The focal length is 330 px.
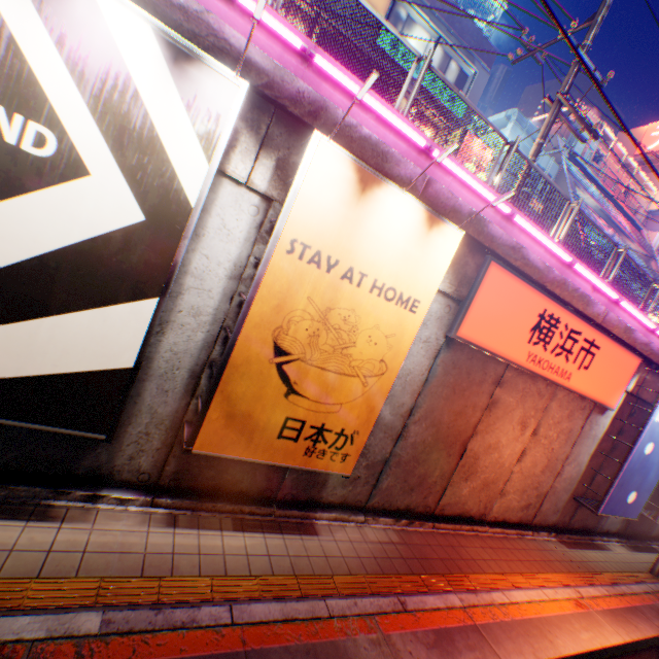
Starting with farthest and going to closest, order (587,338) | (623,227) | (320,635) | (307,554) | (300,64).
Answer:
(623,227)
(587,338)
(307,554)
(300,64)
(320,635)

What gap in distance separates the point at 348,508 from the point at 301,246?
5326mm

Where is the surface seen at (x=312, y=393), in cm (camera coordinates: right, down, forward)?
(-25, 95, 486)

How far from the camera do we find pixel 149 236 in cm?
358

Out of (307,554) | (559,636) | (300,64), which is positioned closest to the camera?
(300,64)

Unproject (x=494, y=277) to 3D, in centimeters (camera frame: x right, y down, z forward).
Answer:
(316, -99, 630)

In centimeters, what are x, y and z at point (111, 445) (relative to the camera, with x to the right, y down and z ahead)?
(-307, 163, 464)

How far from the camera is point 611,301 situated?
8.68 metres

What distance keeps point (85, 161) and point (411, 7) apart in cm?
1866

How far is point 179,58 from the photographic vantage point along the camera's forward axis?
328 cm

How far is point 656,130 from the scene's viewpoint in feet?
131

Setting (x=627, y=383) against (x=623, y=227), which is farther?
(x=623, y=227)

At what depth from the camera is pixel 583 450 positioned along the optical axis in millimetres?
9523

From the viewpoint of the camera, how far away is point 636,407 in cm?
1000

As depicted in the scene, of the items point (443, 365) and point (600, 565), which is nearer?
point (443, 365)

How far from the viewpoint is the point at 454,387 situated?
22.6ft

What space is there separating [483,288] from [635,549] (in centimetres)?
1322

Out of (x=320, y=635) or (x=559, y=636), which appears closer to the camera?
(x=320, y=635)

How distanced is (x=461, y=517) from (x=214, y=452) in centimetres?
677

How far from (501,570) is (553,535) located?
4.14m

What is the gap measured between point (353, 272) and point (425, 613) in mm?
5461

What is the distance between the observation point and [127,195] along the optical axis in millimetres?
3408

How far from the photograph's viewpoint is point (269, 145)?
436cm
